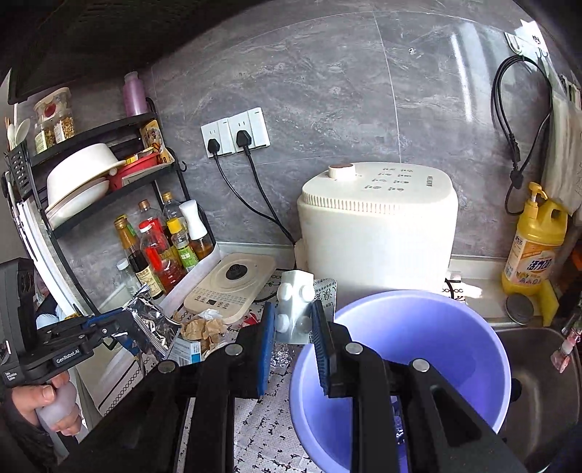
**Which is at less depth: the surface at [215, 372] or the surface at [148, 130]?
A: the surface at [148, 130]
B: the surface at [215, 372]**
B

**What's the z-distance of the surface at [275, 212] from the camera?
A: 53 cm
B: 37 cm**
A

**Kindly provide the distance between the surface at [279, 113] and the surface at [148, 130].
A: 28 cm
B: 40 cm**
B

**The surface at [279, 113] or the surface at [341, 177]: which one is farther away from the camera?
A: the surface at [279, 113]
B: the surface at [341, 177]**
A

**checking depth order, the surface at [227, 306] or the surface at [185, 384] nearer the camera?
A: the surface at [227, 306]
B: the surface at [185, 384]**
B

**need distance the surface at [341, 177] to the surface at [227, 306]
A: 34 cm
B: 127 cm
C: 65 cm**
A

